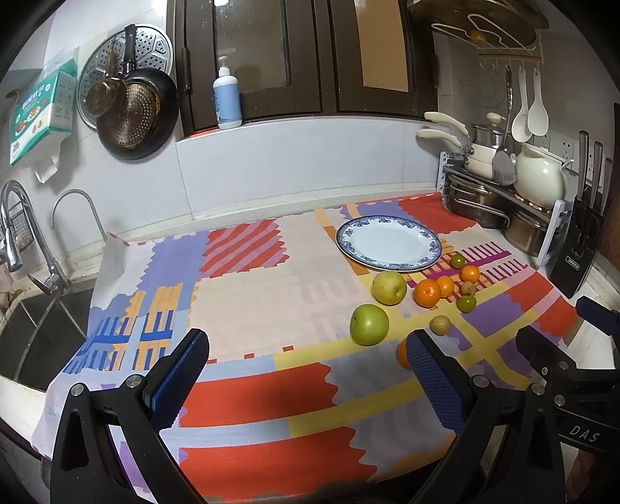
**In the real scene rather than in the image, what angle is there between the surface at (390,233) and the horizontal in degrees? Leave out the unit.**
2

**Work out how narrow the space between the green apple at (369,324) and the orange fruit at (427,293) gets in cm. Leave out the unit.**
7.6

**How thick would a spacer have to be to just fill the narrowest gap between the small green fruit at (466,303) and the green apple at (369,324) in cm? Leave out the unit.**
13.2

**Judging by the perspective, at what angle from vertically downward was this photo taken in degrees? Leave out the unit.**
58

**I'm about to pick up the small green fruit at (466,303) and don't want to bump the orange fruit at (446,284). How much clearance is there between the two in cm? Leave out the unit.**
1.9

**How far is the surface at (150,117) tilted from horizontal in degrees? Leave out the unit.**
85

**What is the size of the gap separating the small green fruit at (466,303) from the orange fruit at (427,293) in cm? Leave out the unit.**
3.2

